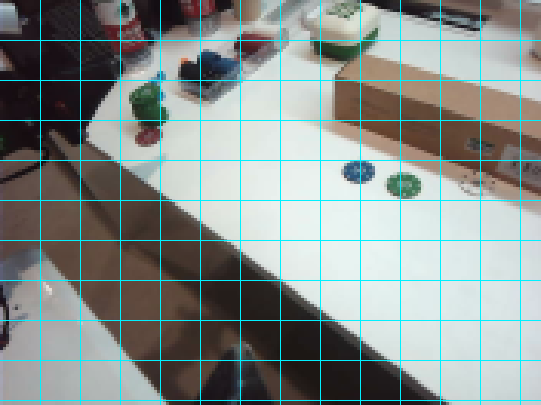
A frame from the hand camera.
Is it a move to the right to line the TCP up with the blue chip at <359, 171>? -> Yes.
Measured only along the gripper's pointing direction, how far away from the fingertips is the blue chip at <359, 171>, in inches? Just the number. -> 14.3
